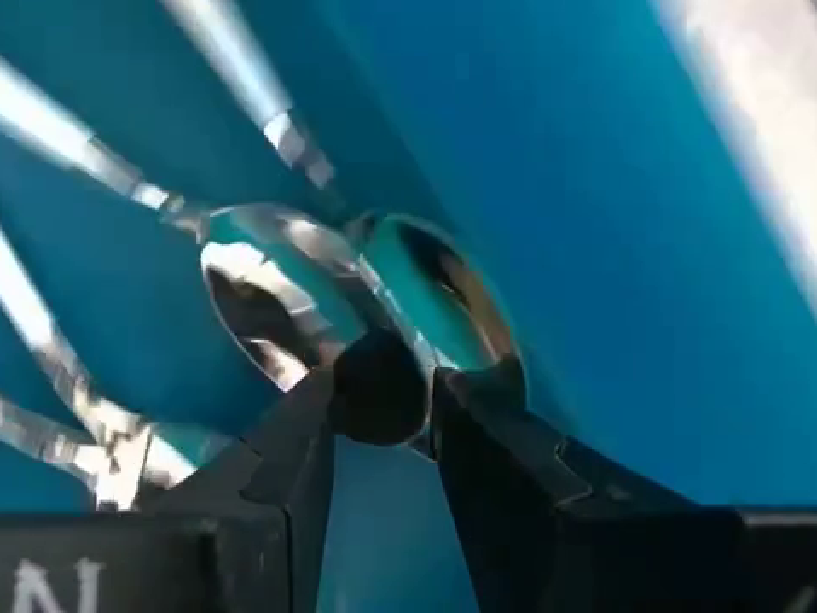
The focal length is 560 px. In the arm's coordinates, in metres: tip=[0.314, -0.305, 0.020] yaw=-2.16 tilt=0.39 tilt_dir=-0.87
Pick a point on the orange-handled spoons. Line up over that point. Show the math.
Orange-handled spoons: at (440, 296)
Going straight down, the gripper lands at: (395, 394)
Gap right in the picture ~ 0.009 m
Gap up in the picture ~ 0.019 m
Picture right, in the arm's axes = (cos(yaw), sin(yaw)) = (cos(-2.16), sin(-2.16)) = (-0.556, -0.831)
Picture up, in the arm's axes = (-sin(yaw), cos(yaw)) = (0.831, -0.556)
Move = gap right * picture right + gap up * picture up = 0.009 * (-0.556, -0.831) + 0.019 * (0.831, -0.556) = (0.011, -0.018) m
Target = tip + move = (0.314, -0.305) + (0.011, -0.018) = (0.325, -0.323) m
Length of the move = sqrt(0.011**2 + (-0.018)**2) = 0.021 m
Lined up to begin with (within 0.02 m)? 0.021 >= 0.02, so no
